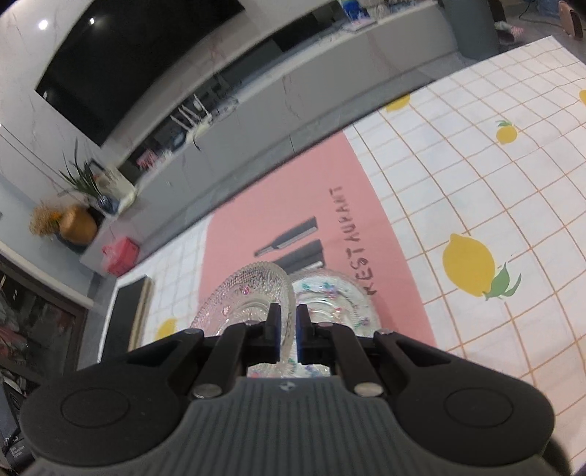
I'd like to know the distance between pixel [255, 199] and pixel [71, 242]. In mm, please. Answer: 2179 millimetres
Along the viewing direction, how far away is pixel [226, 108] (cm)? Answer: 130.6 centimetres
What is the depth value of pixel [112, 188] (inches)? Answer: 65.6 inches
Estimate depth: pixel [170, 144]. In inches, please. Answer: 60.3 inches
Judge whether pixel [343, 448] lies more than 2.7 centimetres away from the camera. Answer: yes
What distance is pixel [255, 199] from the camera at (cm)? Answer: 46.5 centimetres
